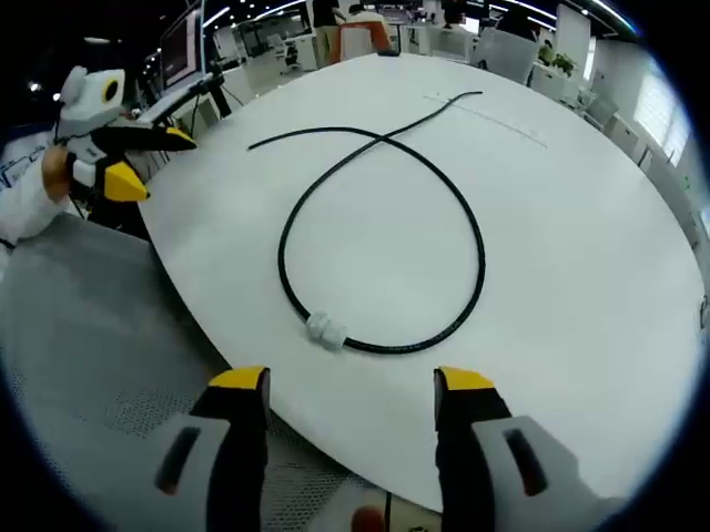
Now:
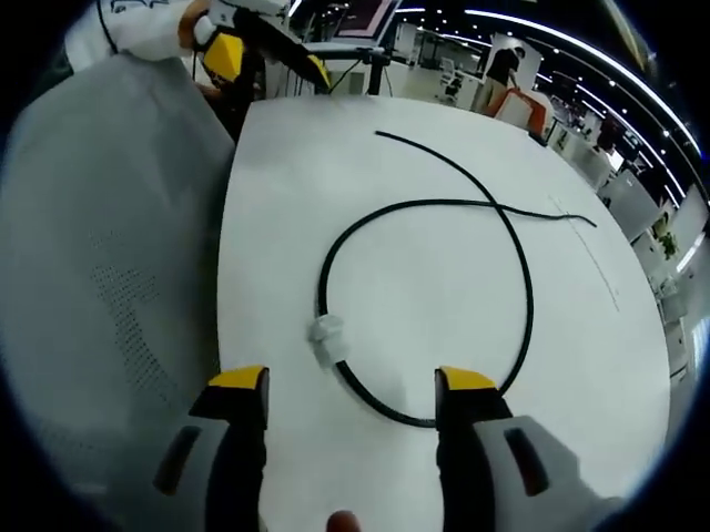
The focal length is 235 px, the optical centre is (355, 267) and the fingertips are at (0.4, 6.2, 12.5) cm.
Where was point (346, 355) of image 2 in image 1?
[345, 332]
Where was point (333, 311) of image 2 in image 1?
[313, 310]
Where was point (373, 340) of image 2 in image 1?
[356, 308]
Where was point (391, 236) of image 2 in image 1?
[318, 220]
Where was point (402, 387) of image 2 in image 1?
[402, 326]
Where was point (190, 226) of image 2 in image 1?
[166, 333]
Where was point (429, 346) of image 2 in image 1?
[403, 286]
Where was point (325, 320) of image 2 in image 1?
[313, 320]
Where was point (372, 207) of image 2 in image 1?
[289, 210]
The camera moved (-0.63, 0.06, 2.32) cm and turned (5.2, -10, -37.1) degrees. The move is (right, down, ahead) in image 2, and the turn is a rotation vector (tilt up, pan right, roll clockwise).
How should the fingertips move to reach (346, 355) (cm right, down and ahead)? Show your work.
Match in image 1: (345, 332)
Lens distortion: small
With the camera's turn undone = (345, 332) rotated by (-5.2, 10, 37.1) degrees = (339, 347)
Shift in y = 347 − 355 = -8 px, too small to triangulate
Estimated depth ≈ 15.1 cm
Right of the camera ≈ -0.6 cm
Down from the camera ≈ 6.0 cm
Offset = (right, down, depth) − fingertips = (-0.6, 6.0, 15.1) − (0.4, 6.2, 12.5) = (-1.0, -0.2, 2.6) cm
If I closed now, would that point be between the fingertips? no
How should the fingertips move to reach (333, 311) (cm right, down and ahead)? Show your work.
Match in image 1: (313, 310)
Lens distortion: small
With the camera's turn undone = (313, 310) rotated by (-5.2, 10, 37.1) degrees = (328, 308)
Shift in x = 328 − 333 = -5 px, too small to triangulate
Estimated depth ≈ 17.0 cm
Right of the camera ≈ -1.7 cm
Down from the camera ≈ 3.3 cm
Offset = (right, down, depth) − fingertips = (-1.7, 3.3, 17.0) − (0.4, 6.2, 12.5) = (-2.1, -2.9, 4.5) cm
If I closed now, would that point be between the fingertips? no
